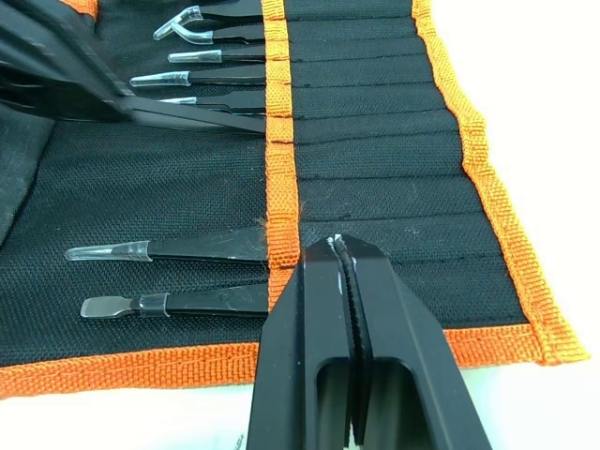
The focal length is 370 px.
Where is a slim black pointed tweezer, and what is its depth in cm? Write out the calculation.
Location: (238, 246)
Edges: (101, 245), (265, 245)
Apparent size = 265 - 101 = 164 px
Actual size ≈ 5.2 cm
Depth = focal length * actual size / apparent size = 370 * 5.2 / 164 = 11.7 cm
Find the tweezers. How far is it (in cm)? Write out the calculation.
Location: (253, 53)
Edges: (168, 55), (264, 53)
Apparent size = sqrt((264 - 168)^2 + (55 - 53)^2) = 96 px
Actual size ≈ 4.3 cm
Depth = focal length * actual size / apparent size = 370 * 4.3 / 96 = 16.6 cm
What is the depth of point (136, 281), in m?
0.112
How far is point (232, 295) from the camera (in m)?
0.106
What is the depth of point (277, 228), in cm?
11.6
